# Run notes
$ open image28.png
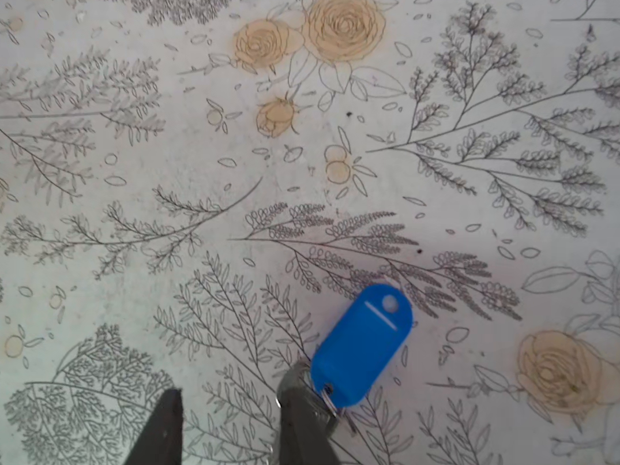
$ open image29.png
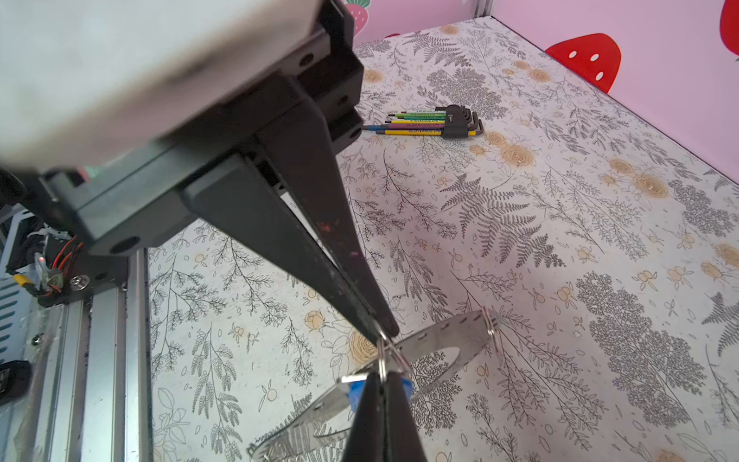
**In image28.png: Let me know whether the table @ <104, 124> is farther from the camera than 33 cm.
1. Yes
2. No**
2.

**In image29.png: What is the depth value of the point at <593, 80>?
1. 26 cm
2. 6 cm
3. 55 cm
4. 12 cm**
3.

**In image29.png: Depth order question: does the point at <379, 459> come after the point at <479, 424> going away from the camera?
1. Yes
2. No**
2.

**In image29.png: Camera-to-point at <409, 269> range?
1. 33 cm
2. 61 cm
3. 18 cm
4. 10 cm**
1.

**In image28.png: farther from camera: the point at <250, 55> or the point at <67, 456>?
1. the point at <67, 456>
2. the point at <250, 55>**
2.

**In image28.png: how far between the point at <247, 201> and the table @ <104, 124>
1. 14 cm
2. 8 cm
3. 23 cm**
2.

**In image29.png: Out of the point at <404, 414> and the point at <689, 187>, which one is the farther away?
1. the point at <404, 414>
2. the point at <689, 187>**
2.

